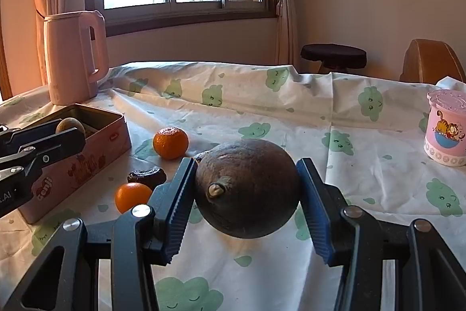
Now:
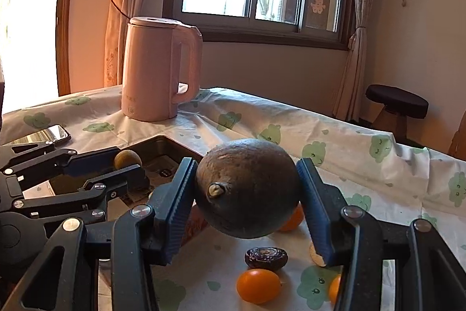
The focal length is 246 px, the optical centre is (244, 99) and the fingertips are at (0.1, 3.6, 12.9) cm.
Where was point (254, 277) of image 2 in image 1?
[128, 190]
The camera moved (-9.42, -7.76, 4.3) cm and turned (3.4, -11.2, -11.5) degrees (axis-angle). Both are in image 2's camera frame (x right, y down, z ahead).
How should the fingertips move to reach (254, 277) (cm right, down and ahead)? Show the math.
Same point in image 1: (128, 190)
Lens distortion: too large to triangulate
Depth ≈ 17.2 cm
Right of the camera ≈ 0.8 cm
Down from the camera ≈ 15.4 cm
From the fingertips = (right, down, depth) - fingertips = (0.8, 15.4, 17.2) - (0.1, 3.6, 12.9) = (0.7, 11.8, 4.3) cm
Between the fingers? no
